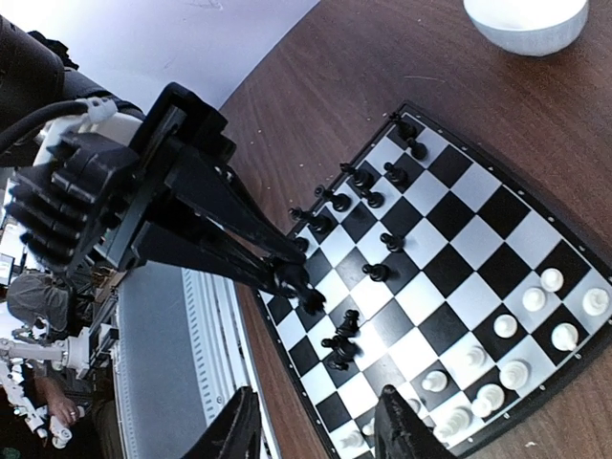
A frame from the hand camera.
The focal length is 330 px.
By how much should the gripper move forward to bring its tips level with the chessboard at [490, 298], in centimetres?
10.6 centimetres
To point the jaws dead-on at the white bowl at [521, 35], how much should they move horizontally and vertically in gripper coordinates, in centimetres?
right 16.7 centimetres and up 15.1 centimetres
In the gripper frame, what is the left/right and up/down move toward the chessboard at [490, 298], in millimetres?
right 127 millimetres and down 43 millimetres
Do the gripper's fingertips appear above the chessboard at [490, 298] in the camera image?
no
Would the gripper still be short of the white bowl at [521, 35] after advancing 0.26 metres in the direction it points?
no
